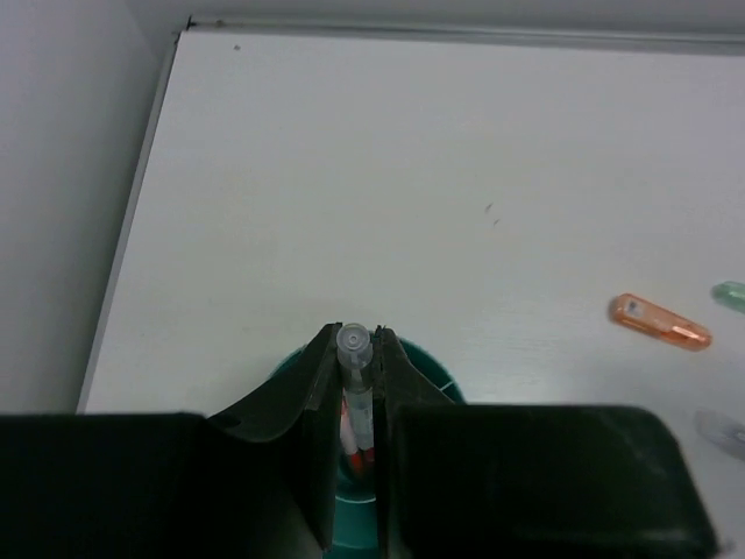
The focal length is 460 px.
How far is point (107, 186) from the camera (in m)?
0.531
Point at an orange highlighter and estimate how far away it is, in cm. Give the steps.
Position in the image: (640, 315)
Edges: (656, 337), (667, 310)
Apparent span = sqrt((667 - 656)**2 + (337 - 310)**2) = 29 px
Real span ~ 2.6 cm
Depth = focal length * real span / apparent span = 460 * 2.6 / 29 = 41.2 cm
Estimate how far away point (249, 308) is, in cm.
41.3
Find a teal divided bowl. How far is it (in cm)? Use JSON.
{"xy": [355, 524], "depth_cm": 30.8}
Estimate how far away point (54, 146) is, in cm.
44.8
